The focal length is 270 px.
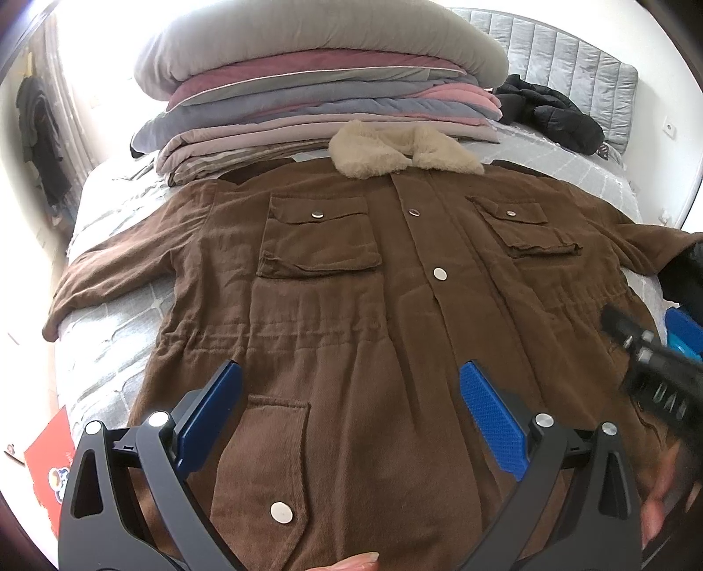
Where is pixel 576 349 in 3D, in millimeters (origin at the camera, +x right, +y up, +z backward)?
(218, -61, -186)

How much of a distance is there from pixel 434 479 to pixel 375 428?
52 millimetres

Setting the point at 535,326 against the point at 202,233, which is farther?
the point at 202,233

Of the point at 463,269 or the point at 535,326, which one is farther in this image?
the point at 463,269

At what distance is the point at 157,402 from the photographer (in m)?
0.16

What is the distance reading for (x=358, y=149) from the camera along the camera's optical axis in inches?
15.82

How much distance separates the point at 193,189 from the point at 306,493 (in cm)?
40.9

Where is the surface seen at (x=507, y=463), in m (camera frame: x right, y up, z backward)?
(0.049, -0.056, -0.060)

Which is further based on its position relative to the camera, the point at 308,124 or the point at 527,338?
the point at 308,124

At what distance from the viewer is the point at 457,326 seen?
216mm

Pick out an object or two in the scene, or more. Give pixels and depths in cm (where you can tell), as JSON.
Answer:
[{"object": "brown coat", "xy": [352, 316], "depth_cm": 23.0}, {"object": "bed", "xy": [110, 334]}]

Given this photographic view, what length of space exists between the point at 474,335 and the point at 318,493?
17.0 cm

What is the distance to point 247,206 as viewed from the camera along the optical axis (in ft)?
1.09

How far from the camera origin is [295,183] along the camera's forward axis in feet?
1.25

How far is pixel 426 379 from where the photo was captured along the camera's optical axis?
184 mm

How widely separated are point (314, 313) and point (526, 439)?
0.19 m

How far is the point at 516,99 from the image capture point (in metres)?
0.73

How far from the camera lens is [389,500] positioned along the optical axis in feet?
0.39
